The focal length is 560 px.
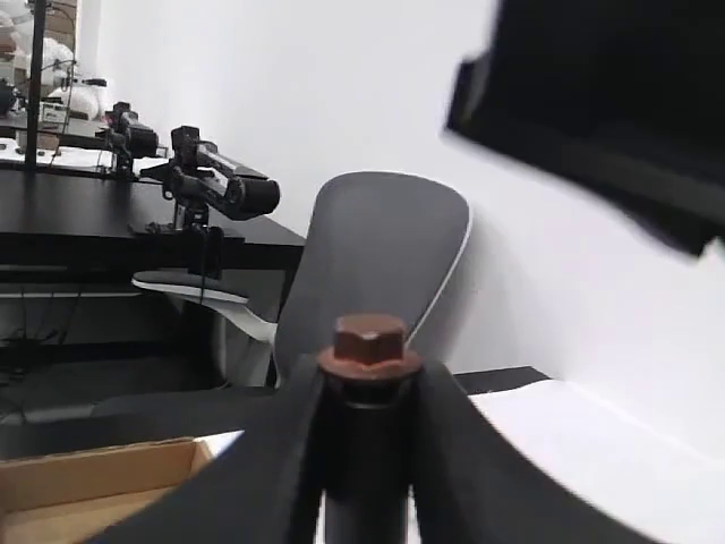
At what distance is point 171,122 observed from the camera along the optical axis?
7.649 ft

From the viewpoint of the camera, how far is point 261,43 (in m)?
1.695

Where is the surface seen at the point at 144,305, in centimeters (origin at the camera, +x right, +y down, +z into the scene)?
(-96.2, 25.3, 246.9)

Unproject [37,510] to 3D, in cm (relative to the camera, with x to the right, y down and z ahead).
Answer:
(-23.8, 19.2, 41.3)

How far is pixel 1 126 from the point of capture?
7.620 ft

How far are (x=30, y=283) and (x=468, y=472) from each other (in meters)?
2.567

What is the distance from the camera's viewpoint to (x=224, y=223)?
4.828 ft

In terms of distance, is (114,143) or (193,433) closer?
(193,433)

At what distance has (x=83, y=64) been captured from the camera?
2.860 metres

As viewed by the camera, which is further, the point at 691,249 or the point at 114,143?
the point at 114,143

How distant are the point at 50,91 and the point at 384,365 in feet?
10.095

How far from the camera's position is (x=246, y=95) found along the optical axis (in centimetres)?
179.1

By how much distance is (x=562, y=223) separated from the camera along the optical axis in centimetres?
85.9

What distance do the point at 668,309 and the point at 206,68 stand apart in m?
1.781

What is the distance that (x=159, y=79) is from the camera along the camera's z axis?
2.453 m

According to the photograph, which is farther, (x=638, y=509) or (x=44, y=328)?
(x=44, y=328)

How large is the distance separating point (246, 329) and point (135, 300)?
1.372 m

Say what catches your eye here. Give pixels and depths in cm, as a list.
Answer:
- cardboard box (92,482): 43.3 cm
- dark cylinder (365,465): 10.1 cm
